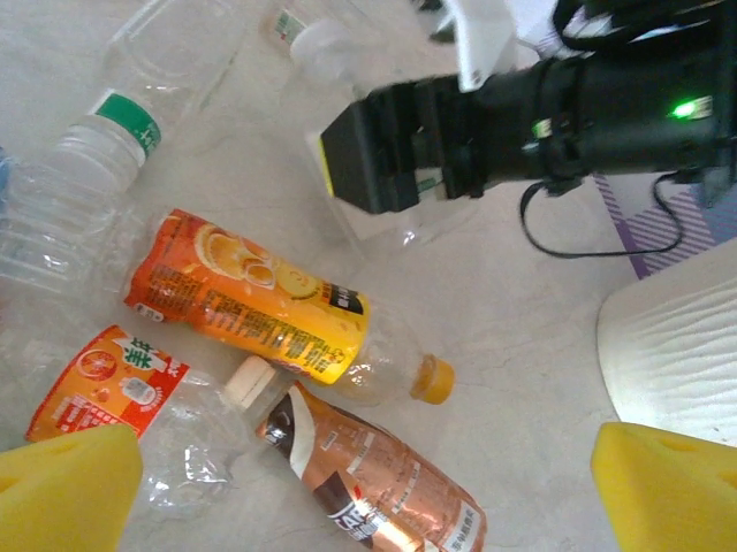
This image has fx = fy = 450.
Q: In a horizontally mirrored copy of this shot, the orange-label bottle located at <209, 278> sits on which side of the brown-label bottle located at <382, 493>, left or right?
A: right
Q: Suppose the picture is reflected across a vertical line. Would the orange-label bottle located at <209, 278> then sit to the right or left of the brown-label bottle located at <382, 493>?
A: right
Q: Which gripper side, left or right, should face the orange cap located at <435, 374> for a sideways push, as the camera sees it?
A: right
